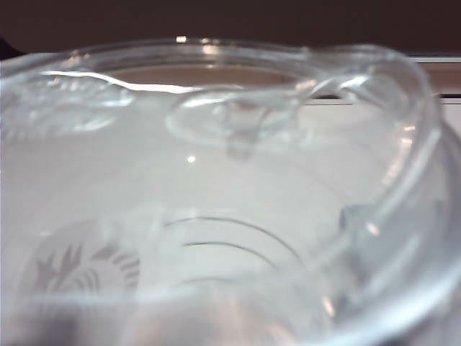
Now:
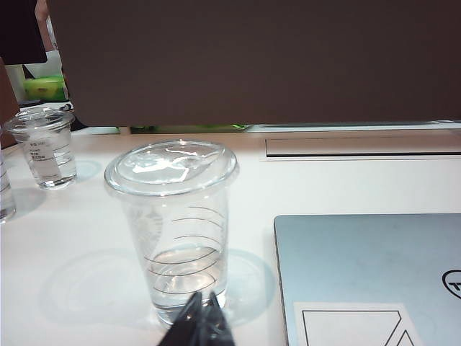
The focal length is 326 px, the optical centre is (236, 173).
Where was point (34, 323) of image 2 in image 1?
out of view
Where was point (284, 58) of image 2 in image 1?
out of view
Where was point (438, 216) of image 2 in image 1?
out of view
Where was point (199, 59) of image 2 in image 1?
out of view
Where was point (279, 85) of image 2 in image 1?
out of view
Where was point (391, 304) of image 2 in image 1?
out of view
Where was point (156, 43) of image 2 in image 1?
out of view
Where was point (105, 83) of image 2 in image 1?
out of view
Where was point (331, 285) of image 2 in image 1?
out of view
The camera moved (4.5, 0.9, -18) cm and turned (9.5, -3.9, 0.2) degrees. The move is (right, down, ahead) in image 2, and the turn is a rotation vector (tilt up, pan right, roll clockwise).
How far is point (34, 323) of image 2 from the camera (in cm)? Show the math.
In image 1: out of view, so can't triangulate
Depth ≈ 28.6 cm
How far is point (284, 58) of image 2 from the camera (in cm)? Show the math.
In image 1: out of view, so can't triangulate
Depth ≈ 62.6 cm
